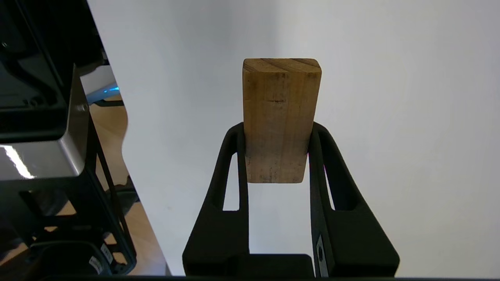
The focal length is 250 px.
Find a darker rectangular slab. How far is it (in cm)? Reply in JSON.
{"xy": [279, 117], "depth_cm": 10.2}
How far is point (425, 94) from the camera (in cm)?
30.4
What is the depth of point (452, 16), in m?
0.263
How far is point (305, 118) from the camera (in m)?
0.102
